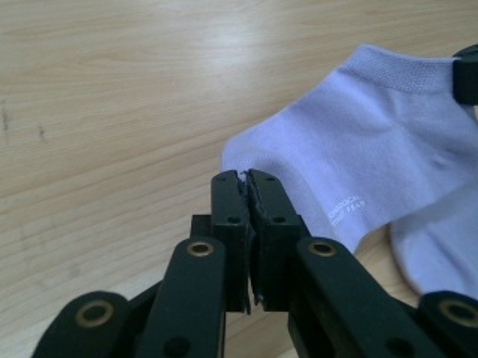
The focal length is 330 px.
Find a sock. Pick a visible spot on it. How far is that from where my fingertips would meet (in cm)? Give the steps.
Where the fingertips would meet: at (236, 200), depth ≈ 11.4 cm
Sock: at (375, 145), depth ≈ 16.4 cm
Forward = object depth - fingertip depth = 16.4 - 11.4 = 5.0 cm
Right of the fingertips ≈ 7.5 cm
Down from the fingertips ≈ -2.5 cm
Straight-line distance = √(forward² + right² + down²) = √(5.0² + 7.5² + (-2.5)²) = 9.4 cm
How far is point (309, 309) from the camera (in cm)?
7.1
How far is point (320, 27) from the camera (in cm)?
33.2
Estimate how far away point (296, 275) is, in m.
0.07
